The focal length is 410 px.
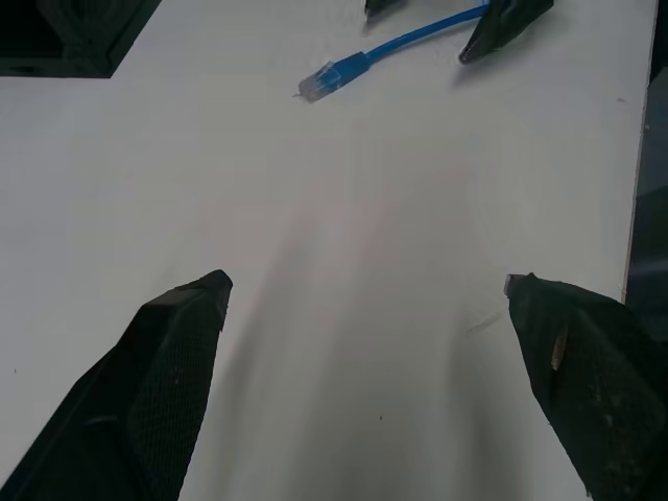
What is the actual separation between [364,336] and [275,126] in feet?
0.40

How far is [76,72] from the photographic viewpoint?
0.26m

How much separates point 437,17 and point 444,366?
0.21 m

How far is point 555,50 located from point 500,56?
0.096 feet

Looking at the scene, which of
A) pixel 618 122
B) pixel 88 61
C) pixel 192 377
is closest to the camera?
pixel 192 377

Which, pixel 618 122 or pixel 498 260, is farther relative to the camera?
pixel 618 122

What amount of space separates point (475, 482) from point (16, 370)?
0.17 meters

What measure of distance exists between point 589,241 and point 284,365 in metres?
0.13

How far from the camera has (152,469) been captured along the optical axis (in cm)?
6.3

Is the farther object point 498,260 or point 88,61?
point 88,61

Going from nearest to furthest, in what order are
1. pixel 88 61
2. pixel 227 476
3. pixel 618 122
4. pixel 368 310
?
pixel 227 476
pixel 368 310
pixel 618 122
pixel 88 61

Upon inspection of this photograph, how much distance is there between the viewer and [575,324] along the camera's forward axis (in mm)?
72

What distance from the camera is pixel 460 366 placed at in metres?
0.14

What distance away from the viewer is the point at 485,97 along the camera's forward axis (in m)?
0.21

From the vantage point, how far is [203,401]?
8.5cm

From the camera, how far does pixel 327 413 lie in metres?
0.14

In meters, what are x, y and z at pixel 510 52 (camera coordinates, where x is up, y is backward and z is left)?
(0.108, -0.219, -0.095)

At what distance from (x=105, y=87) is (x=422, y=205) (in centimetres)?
21.1

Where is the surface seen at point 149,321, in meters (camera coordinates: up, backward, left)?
(-0.012, -0.072, 0.032)

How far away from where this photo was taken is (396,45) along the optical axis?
22.7 centimetres

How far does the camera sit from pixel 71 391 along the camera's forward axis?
61mm

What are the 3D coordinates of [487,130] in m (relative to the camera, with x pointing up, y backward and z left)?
(0.058, -0.195, -0.073)

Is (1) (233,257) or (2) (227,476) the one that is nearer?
(2) (227,476)
